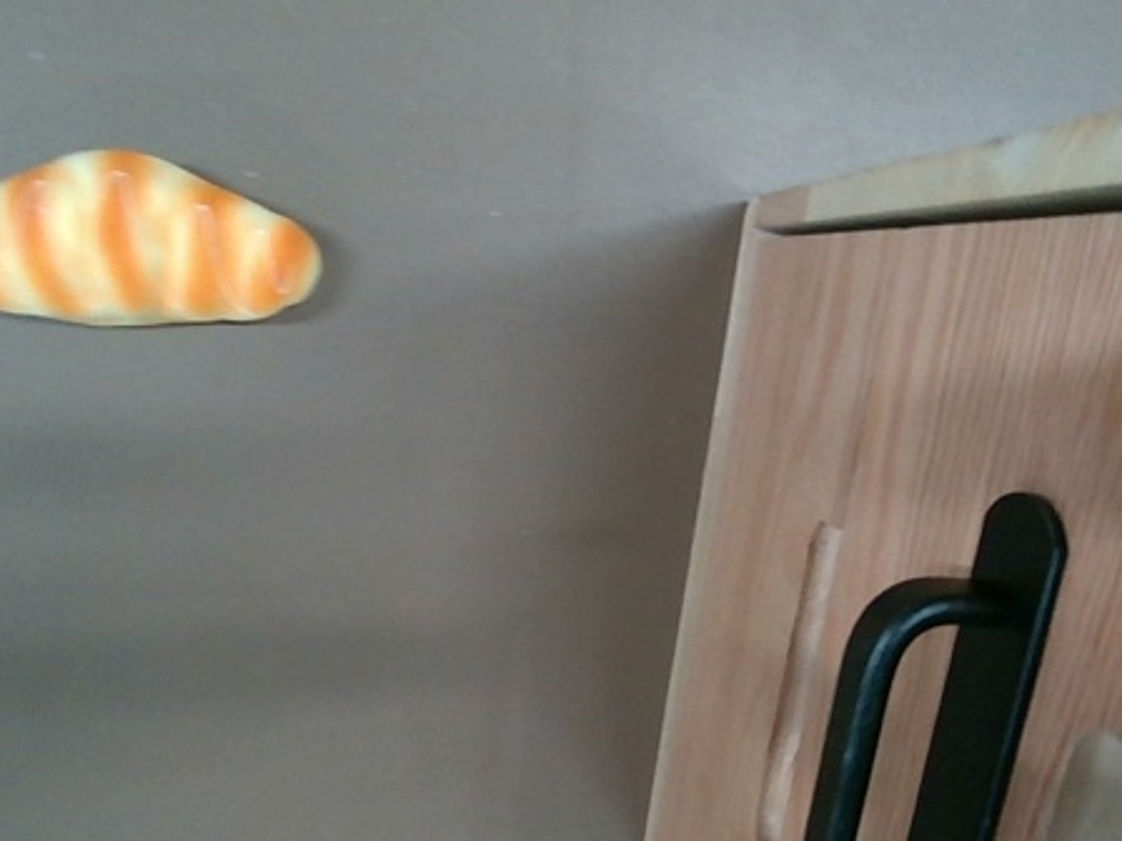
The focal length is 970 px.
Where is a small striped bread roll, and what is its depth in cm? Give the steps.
Position in the image: (103, 234)
Opposite edges: (117, 151), (117, 324)
Size in the image = 324 - 151 = 173 px
Actual size: about 6.2 cm
Distance = focal length * actual size / size in the image = 970 * 6.2 / 173 = 34.8 cm
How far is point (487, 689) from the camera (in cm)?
46.5
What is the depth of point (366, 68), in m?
0.382
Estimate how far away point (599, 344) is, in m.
0.430
